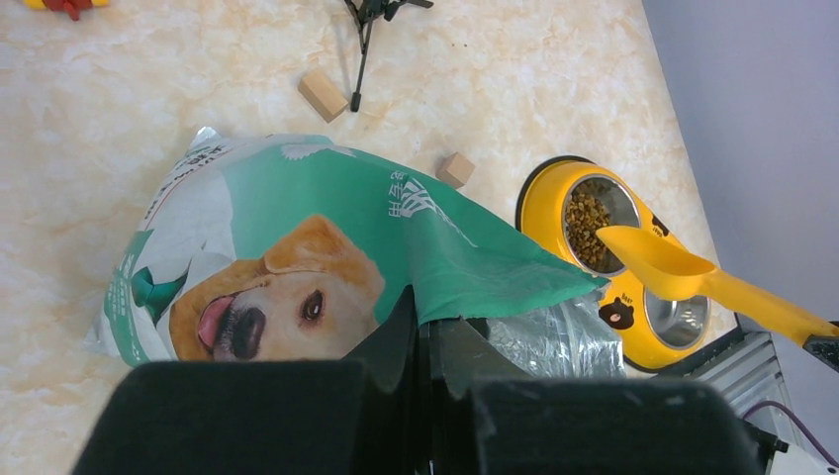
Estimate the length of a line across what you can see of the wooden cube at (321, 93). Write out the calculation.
Physical size: about 5.2 cm
Edge pixels: (306, 76), (339, 113)
Size in the image = sqrt((339 - 306)^2 + (113 - 76)^2) = 50 px
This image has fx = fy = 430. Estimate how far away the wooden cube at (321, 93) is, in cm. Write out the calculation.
Depth = focal length * physical size / size in the image = 430 * 5.2 / 50 = 44.7 cm
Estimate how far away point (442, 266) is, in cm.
13.5
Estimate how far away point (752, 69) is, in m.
0.673
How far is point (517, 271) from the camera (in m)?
0.154
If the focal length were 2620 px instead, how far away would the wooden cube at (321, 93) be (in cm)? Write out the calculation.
Depth = focal length * physical size / size in the image = 2620 * 5.2 / 50 = 272.5 cm
